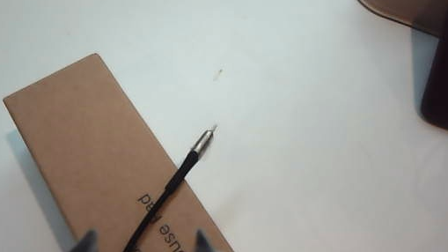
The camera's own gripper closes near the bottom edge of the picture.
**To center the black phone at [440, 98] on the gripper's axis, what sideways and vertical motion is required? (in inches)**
8.0 inches to the right; 3.1 inches down

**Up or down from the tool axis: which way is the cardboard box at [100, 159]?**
down

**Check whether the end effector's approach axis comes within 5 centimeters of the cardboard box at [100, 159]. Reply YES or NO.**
NO

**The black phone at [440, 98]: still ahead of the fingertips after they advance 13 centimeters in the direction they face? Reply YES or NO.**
YES

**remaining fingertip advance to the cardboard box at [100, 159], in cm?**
11.5 centimeters

